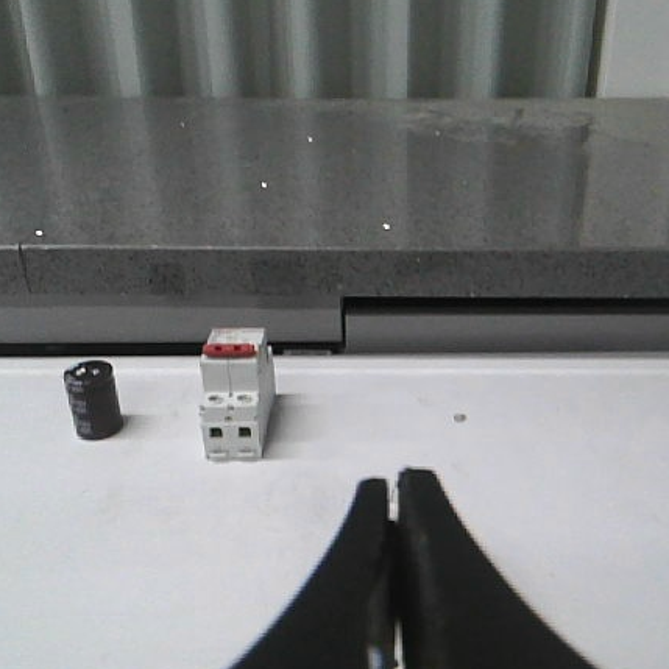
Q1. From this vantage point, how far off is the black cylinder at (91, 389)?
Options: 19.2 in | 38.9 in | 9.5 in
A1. 19.2 in

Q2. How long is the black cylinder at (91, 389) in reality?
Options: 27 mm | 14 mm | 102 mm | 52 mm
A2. 52 mm

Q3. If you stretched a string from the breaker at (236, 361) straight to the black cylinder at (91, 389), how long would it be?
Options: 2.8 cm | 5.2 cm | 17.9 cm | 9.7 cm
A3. 9.7 cm

